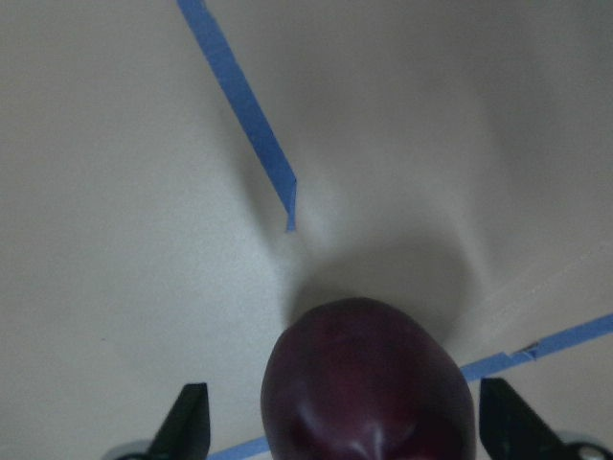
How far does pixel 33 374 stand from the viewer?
22.4 centimetres

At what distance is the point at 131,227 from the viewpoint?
19.0cm

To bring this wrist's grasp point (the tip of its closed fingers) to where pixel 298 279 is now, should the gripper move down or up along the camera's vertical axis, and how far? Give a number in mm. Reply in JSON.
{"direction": "up", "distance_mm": 36}

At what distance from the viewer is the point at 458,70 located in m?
0.159

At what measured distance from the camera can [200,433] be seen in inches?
5.34

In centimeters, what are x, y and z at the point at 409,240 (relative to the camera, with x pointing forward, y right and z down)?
(18.4, 4.2, 0.4)

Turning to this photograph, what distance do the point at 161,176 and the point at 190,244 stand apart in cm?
3.1

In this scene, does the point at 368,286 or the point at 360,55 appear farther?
the point at 368,286

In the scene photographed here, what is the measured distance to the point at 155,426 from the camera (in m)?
0.231

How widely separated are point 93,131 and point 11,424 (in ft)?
0.568

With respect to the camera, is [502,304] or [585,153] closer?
[585,153]

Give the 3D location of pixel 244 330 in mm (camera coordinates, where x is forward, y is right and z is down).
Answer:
(205, -29, 46)

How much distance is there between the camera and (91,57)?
0.544 ft

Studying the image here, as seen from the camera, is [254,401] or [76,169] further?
[254,401]

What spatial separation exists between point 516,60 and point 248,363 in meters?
0.169

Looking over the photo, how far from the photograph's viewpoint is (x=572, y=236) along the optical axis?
17.9 cm

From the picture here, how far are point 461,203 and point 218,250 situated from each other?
0.335 feet

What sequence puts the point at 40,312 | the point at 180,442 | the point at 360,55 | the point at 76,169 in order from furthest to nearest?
the point at 40,312 > the point at 76,169 > the point at 360,55 > the point at 180,442

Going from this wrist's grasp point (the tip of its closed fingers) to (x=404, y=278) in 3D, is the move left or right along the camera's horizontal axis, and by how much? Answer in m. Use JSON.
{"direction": "right", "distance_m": 0.029}

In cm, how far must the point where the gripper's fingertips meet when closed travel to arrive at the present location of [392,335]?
2.7

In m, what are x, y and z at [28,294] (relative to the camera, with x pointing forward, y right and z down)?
(0.206, -0.130, 0.030)

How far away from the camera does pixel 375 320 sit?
0.173 m

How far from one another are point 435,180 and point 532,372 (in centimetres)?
10.4

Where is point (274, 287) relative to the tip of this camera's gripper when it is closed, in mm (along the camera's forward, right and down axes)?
(36, -27, -32)

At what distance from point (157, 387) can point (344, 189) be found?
0.449 feet

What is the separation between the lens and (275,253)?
7.49 inches

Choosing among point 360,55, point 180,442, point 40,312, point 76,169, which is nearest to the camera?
point 180,442
